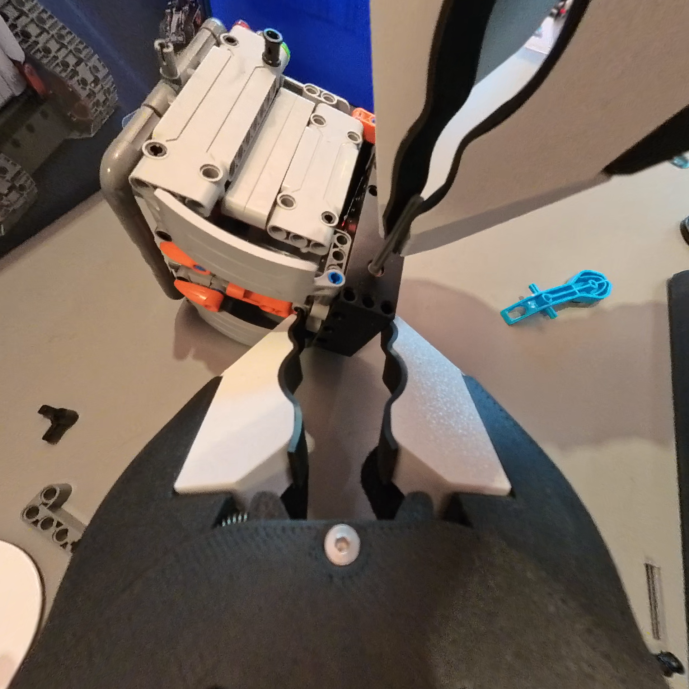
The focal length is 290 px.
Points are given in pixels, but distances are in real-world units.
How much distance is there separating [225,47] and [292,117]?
3.3 cm

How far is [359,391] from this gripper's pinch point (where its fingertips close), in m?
0.047

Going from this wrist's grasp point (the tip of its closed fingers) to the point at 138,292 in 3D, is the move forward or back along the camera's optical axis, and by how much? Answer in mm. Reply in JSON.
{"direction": "forward", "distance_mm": 21}

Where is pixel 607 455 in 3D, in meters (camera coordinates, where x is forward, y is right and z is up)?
(0.176, 0.160, -0.067)

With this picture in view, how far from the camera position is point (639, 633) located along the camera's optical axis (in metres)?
0.043

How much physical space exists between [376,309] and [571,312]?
0.188 metres

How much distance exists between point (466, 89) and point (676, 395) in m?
0.256

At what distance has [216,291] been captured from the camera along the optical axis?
13.3 cm

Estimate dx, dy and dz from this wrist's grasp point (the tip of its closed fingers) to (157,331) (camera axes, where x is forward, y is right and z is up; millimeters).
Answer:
(14, -107, -8)

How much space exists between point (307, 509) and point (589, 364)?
208 millimetres

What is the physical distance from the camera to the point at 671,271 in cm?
25.0

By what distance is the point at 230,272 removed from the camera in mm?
101

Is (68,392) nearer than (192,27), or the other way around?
(68,392)

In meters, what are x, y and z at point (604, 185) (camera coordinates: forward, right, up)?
(0.285, 0.257, 0.157)

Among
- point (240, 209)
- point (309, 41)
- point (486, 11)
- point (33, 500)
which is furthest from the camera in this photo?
point (309, 41)

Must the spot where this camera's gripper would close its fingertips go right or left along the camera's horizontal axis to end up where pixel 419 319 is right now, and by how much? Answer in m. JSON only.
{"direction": "right", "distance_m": 0.050}

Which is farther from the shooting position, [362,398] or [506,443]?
[362,398]

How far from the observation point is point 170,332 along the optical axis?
0.545 ft

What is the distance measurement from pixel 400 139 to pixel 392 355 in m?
0.062

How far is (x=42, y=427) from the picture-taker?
13.9 cm

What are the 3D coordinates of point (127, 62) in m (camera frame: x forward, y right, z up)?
(0.169, -0.127, 0.165)

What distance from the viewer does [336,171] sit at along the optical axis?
0.115 meters

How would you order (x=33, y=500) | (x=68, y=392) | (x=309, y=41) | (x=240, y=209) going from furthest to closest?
1. (x=309, y=41)
2. (x=68, y=392)
3. (x=33, y=500)
4. (x=240, y=209)

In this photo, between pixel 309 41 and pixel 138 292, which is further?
pixel 309 41

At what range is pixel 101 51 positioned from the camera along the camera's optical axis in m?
0.156

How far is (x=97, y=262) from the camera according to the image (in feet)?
0.576

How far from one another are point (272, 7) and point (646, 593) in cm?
46.0
